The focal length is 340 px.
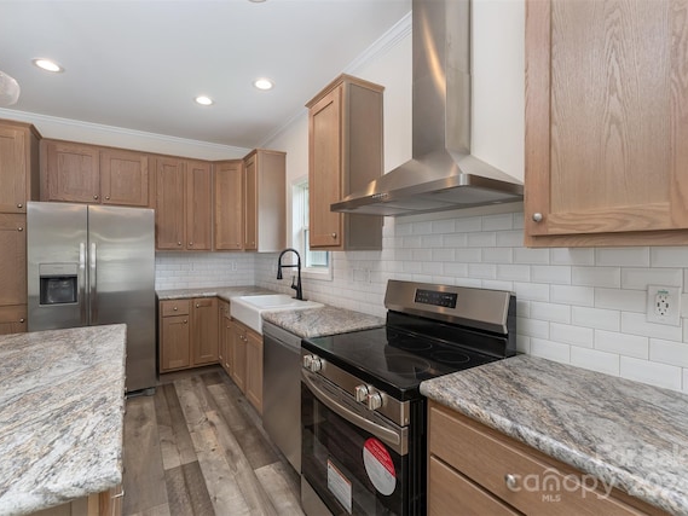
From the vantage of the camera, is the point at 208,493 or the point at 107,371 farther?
the point at 208,493

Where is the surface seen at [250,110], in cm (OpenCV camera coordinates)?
(-92, -145, 328)

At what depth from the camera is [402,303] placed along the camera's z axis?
191cm

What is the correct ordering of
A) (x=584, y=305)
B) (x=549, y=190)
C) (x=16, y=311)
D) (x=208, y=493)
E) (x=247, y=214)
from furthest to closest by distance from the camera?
1. (x=247, y=214)
2. (x=16, y=311)
3. (x=208, y=493)
4. (x=584, y=305)
5. (x=549, y=190)

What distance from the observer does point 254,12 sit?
1933 millimetres

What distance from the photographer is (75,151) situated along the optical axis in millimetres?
3280

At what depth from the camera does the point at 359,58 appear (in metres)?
2.43

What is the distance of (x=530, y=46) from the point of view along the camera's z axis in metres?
1.15

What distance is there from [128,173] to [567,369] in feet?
13.3

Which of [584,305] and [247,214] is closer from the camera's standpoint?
[584,305]

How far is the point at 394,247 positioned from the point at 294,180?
1.72 meters

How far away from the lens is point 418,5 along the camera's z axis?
5.68ft

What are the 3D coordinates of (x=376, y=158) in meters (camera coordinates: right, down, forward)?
(0.21, -0.66, 2.24)

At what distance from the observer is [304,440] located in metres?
1.74

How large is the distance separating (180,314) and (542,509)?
11.6 feet

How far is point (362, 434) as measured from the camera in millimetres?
1322

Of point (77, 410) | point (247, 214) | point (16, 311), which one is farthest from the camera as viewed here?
point (247, 214)

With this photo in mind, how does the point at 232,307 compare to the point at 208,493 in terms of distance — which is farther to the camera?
the point at 232,307

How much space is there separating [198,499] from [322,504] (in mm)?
758

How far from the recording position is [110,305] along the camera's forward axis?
3.01 meters

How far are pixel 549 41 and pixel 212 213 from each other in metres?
3.64

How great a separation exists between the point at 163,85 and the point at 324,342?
2.55 metres

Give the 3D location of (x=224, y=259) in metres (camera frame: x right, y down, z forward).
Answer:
(-1.58, 0.01, 4.38)
